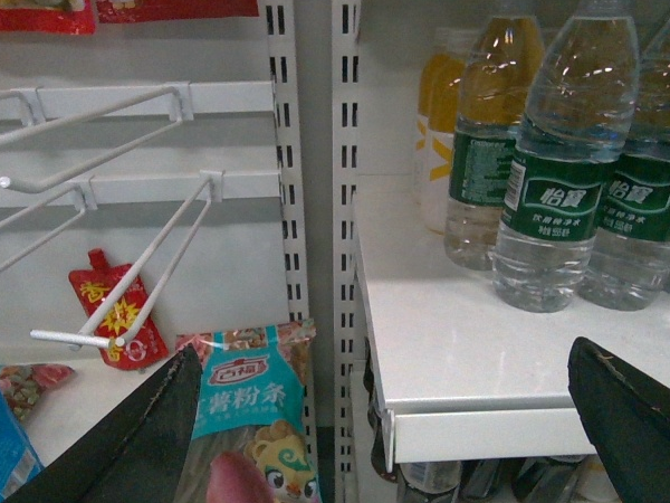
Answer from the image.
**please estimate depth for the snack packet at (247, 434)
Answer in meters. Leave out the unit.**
0.472

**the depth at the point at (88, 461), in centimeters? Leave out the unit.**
6.7

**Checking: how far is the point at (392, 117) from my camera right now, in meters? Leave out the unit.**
0.527

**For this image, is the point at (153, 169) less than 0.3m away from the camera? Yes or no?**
No.

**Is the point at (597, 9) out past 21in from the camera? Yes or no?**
No.

